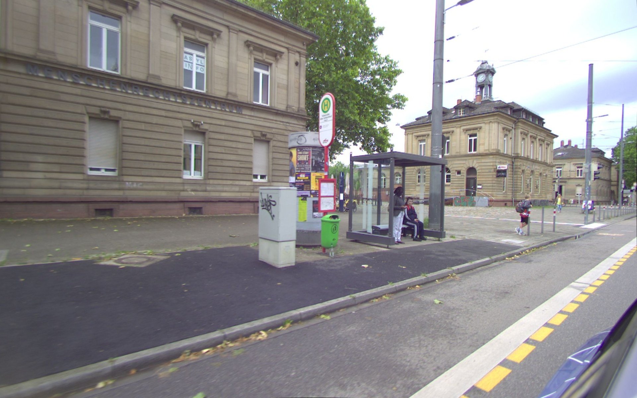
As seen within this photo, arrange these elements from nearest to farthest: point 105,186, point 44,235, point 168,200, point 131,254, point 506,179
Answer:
point 131,254
point 44,235
point 105,186
point 168,200
point 506,179

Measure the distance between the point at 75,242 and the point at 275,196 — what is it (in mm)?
5263

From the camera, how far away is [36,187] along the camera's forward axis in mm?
11309

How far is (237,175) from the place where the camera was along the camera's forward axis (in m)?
16.0

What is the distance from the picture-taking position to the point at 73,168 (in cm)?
1191

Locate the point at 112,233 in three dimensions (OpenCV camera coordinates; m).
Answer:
(-5.56, 1.03, 9.09)

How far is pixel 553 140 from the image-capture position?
48.8 meters

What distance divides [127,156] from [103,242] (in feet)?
20.4

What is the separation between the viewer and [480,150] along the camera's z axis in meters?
37.7

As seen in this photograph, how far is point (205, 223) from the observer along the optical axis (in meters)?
12.3

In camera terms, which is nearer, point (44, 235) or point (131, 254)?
point (131, 254)

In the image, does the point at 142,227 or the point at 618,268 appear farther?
the point at 142,227

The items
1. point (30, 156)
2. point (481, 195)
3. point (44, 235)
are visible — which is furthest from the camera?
point (481, 195)

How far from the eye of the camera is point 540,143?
43617 mm

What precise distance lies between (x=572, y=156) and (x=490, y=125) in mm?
47844

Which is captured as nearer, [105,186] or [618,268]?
[618,268]

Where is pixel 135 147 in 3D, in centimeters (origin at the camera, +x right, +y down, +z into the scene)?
(-717, -183, 1318)

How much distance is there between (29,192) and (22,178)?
0.50 meters

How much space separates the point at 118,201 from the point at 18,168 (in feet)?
10.2

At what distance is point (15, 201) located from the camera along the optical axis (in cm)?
1088

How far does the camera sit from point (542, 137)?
4394 centimetres

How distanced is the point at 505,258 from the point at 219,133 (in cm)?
1246

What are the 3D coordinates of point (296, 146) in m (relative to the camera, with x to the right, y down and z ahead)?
(-0.45, -1.16, 8.23)
